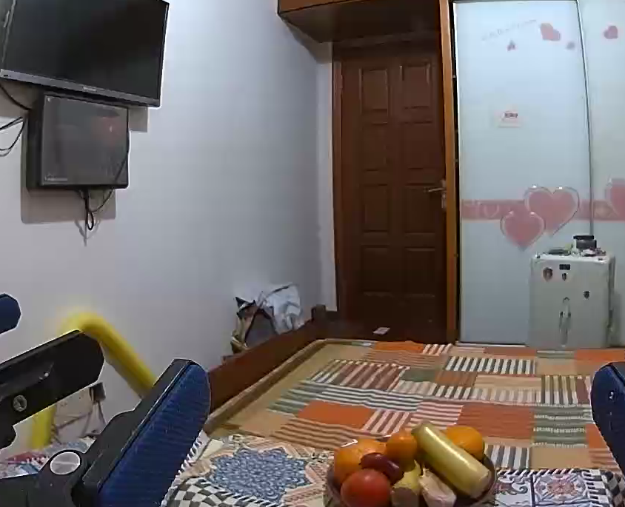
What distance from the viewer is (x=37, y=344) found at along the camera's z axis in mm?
1264

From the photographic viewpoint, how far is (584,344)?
5.595 ft

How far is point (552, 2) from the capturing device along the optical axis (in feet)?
6.285

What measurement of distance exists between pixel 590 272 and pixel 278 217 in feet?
5.750

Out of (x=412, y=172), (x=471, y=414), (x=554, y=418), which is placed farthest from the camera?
(x=412, y=172)

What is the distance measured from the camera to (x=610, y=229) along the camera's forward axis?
1.927 m

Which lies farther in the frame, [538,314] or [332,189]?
[332,189]

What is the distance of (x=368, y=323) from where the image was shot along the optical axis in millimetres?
3232

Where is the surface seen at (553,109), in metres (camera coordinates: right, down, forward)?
(1.197, -0.739, 2.003)

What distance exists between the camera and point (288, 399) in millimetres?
1212

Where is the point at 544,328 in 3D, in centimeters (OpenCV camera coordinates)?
(101.1, 34.4, 181.8)

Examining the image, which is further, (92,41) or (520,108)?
(520,108)

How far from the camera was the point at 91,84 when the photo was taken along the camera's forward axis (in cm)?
133.6

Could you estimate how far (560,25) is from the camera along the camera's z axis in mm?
1915

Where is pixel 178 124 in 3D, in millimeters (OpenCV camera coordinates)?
(-599, -546, 1883)

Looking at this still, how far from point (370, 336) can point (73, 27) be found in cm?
251.1

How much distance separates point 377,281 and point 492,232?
1.095 metres

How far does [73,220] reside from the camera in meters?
1.413

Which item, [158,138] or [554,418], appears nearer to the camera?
[554,418]

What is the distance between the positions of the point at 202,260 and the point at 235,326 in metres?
0.422

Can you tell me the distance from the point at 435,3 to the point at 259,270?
6.051 ft

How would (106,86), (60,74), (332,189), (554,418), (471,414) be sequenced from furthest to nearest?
(332,189)
(106,86)
(60,74)
(471,414)
(554,418)

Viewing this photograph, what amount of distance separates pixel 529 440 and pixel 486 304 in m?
1.495
